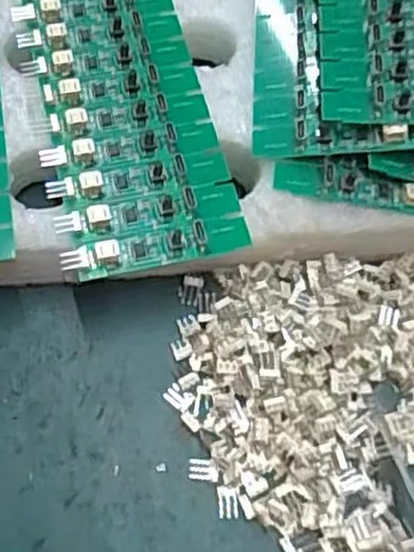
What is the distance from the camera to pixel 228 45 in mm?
305

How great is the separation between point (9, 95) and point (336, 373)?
0.16 m

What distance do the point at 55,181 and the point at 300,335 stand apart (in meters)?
0.11

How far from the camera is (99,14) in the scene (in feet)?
0.98

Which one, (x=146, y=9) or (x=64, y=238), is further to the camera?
(x=146, y=9)

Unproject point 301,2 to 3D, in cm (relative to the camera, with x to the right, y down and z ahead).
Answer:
(3.9, -11.3, 30.3)

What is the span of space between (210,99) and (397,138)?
0.07m

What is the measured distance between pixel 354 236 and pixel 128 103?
0.327ft

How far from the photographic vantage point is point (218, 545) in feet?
0.85

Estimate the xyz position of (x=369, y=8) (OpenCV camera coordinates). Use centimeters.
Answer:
(6.2, -10.3, 28.4)

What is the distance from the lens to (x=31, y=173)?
0.27 metres

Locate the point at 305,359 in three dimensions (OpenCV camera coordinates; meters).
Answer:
(0.035, 0.030, 0.277)

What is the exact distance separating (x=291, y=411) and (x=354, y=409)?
0.077 ft

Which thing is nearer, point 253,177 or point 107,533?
point 107,533

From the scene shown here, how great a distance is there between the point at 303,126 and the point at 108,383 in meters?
0.12

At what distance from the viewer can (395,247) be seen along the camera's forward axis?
296 millimetres

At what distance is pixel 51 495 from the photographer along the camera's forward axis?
0.845ft

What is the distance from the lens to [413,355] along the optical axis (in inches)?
11.21

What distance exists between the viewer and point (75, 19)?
29.4 centimetres

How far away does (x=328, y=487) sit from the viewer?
26.4 cm

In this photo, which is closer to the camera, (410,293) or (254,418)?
(254,418)
